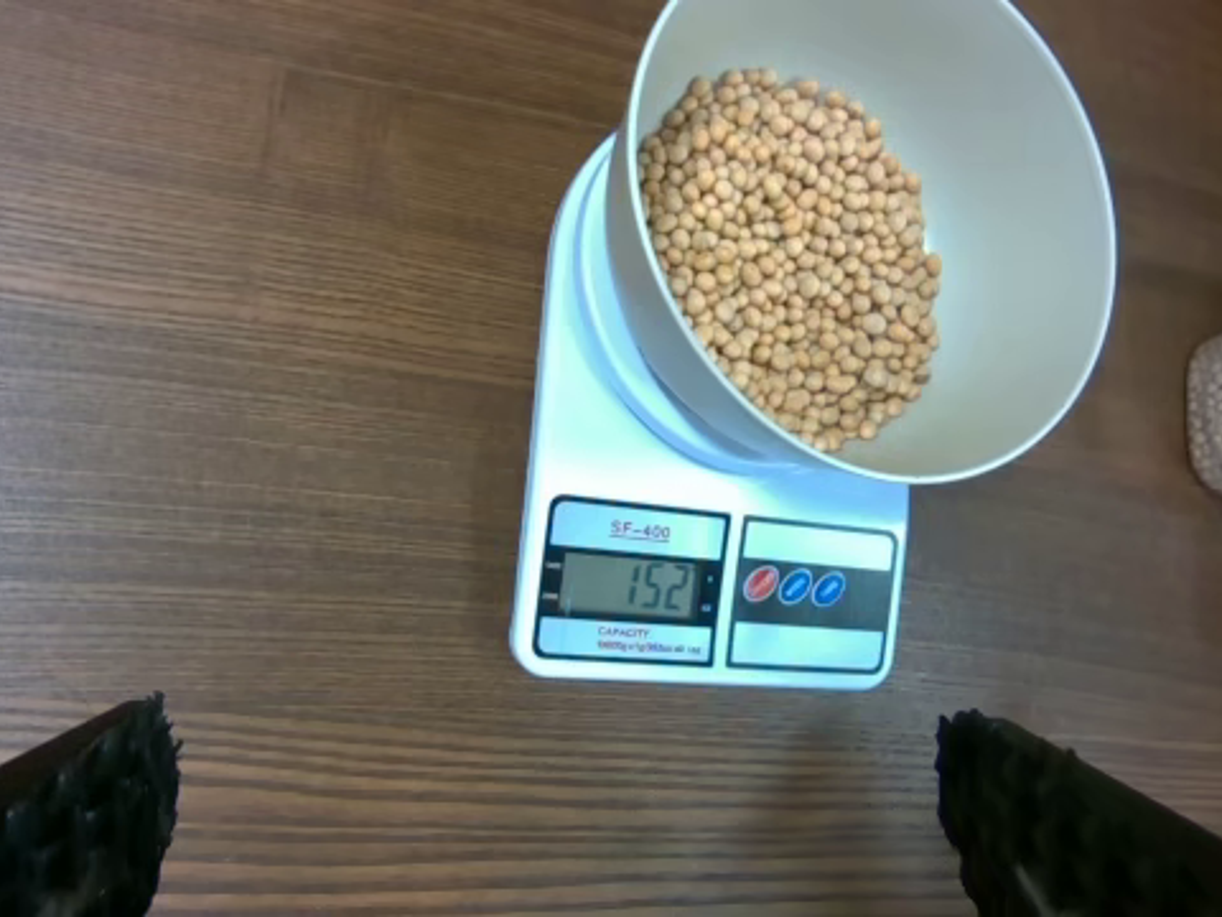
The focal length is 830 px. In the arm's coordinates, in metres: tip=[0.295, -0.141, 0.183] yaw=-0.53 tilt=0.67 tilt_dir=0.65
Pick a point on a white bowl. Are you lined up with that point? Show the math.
White bowl: pixel (945, 62)
Going straight down, the gripper lands at: (407, 642)
Error right in the image ≈ 0.161 m
Error up in the image ≈ 0.195 m
Image right, in the arm's axes = (cos(yaw), sin(yaw)) = (cos(-0.53), sin(-0.53)) = (0.863, -0.506)
Image up, in the arm's axes = (-sin(yaw), cos(yaw)) = (0.506, 0.863)
Move = error right × image right + error up × image up = 0.161 × (0.863, -0.506) + 0.195 × (0.506, 0.863) = (0.238, 0.087) m
New position = tip + move = (0.295, -0.141) + (0.238, 0.087) = (0.533, -0.054) m
Length of the move = √(0.238² + 0.087²) = 0.253 m
Lined up (within 0.02 m)? 0.253 ≥ 0.02, so no
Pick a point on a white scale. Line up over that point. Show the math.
White scale: pixel (709, 556)
Going straight down, the gripper lands at: (407, 642)
Error right in the image ≈ 0.102 m
Error up in the image ≈ 0.031 m
Image right, in the arm's axes = (cos(yaw), sin(yaw)) = (cos(-0.53), sin(-0.53)) = (0.863, -0.506)
Image up, in the arm's axes = (-sin(yaw), cos(yaw)) = (0.506, 0.863)
Move = error right × image right + error up × image up = 0.102 × (0.863, -0.506) + 0.031 × (0.506, 0.863) = (0.104, -0.025) m
New position = tip + move = (0.295, -0.141) + (0.104, -0.025) = (0.399, -0.166) m
Length of the move = √(0.104² + (-0.025)²) = 0.107 m
Lined up before the move (within 0.02 m)? 0.107 ≥ 0.02, so no
